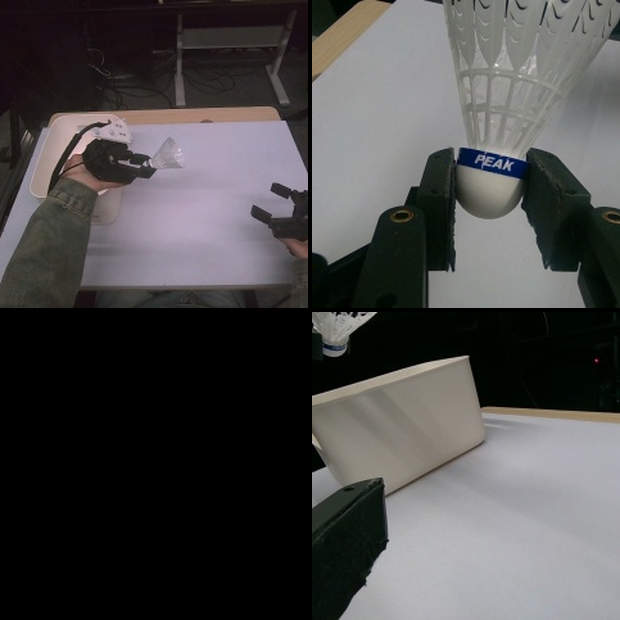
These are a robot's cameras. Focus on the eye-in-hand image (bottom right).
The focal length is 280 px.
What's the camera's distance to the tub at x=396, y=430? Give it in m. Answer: Maybe 0.389m.
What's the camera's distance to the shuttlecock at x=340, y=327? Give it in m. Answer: Maybe 0.225m.
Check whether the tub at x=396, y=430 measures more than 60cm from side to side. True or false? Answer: False
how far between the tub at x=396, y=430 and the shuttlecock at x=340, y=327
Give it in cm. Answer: 17.6cm or so.
